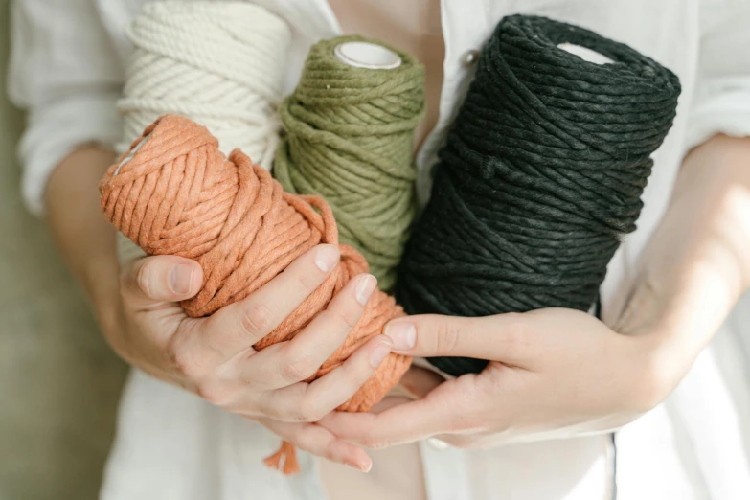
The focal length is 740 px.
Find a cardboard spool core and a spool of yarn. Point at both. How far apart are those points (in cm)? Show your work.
Cardboard spool core: at (367, 56), depth ~ 41.7 cm
Spool of yarn: at (238, 238), depth ~ 35.6 cm
Offset across the image ~ 12.1 cm
Depth offset = 41.7 - 35.6 = 6.1 cm
Total distance = sqrt(offset across the image**2 + depth offset**2) = sqrt(12.1**2 + 6.1**2) = 13.6 cm
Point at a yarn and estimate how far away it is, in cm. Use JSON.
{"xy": [537, 176], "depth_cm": 38.7}
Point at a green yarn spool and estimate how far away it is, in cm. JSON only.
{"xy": [356, 147], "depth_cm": 40.4}
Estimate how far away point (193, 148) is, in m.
0.351
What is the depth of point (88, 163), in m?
0.557
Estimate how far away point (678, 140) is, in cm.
47.1
